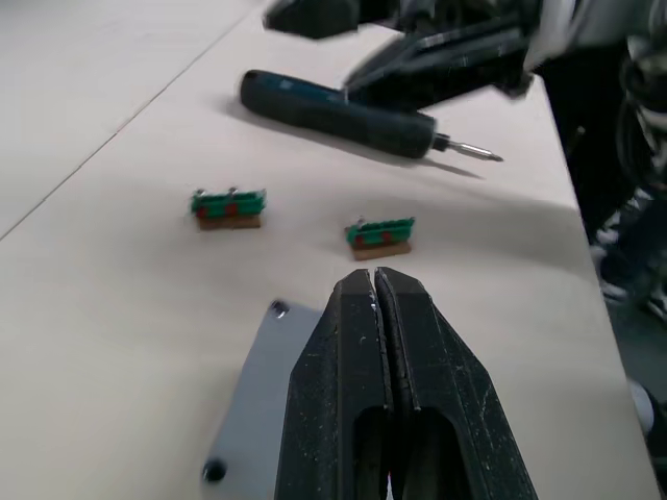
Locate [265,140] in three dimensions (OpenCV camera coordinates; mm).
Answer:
(-58, -91, 341)

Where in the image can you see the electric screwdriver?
[339, 109]

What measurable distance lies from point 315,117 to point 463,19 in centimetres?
16.8

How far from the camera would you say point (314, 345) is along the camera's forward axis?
70 mm

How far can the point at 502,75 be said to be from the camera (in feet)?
0.64

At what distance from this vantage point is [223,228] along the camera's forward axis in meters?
0.27

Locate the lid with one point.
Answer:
(272,388)

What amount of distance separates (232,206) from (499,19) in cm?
17.4

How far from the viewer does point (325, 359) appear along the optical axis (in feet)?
0.22

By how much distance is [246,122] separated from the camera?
1.163ft

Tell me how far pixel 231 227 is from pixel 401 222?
0.11 metres

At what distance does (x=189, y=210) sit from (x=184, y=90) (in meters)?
0.16

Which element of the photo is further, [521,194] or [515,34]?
[521,194]

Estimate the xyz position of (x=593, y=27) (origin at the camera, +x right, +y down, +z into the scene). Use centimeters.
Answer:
(11.9, -10.2, 18.6)

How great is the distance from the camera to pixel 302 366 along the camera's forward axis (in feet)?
0.22

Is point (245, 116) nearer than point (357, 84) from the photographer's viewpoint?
No

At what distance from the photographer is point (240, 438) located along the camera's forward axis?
0.464 ft

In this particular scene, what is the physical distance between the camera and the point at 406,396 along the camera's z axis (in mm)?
58

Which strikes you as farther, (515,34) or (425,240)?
(425,240)
